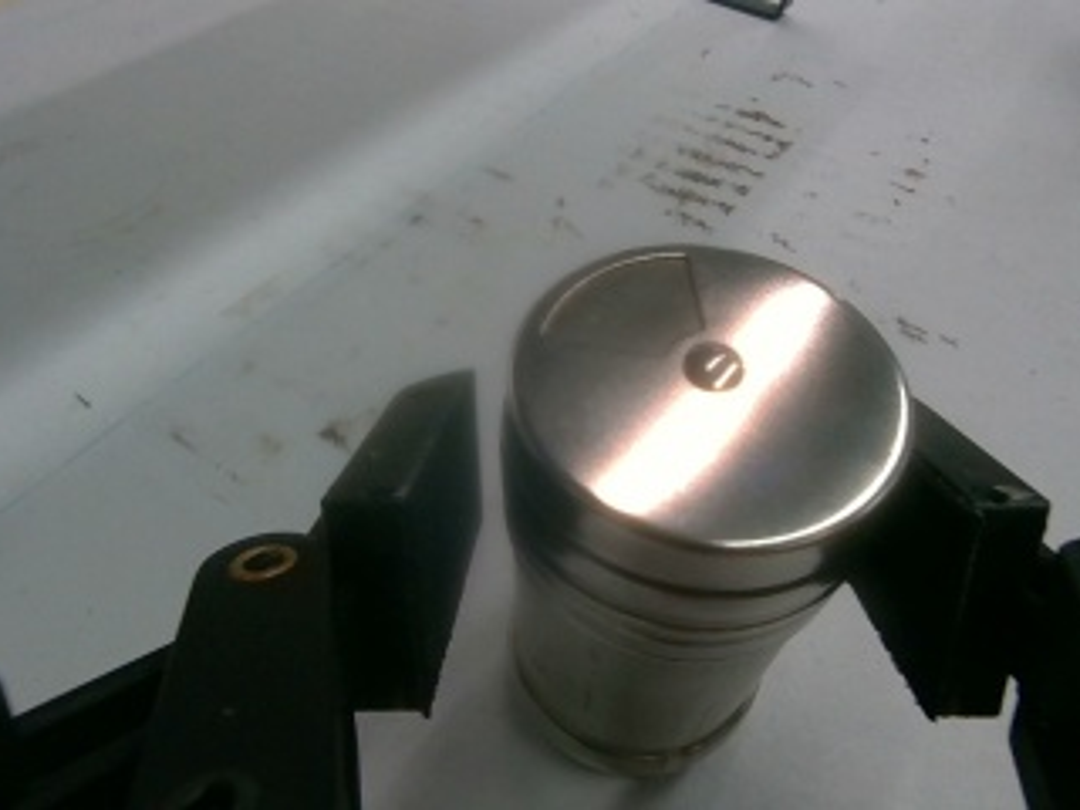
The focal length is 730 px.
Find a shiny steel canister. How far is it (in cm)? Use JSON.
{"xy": [710, 416], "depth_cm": 7.2}
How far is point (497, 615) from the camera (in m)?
0.136
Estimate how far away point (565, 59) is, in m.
0.267
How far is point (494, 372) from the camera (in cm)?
17.3
